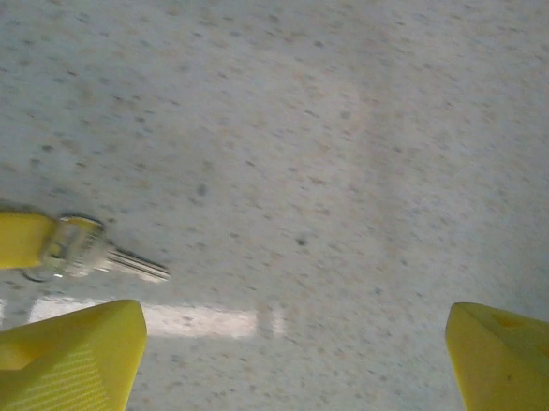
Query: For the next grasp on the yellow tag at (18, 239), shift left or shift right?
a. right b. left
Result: b. left
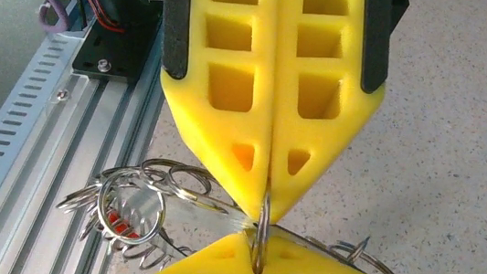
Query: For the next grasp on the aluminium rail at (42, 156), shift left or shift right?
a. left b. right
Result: a. left
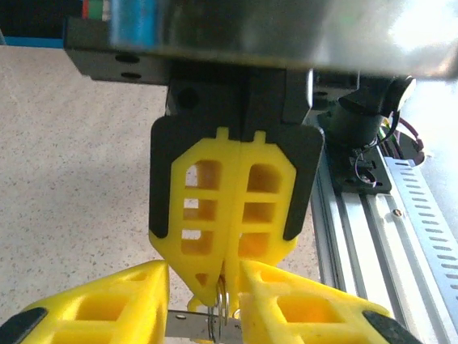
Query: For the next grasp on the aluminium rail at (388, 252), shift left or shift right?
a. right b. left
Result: a. right
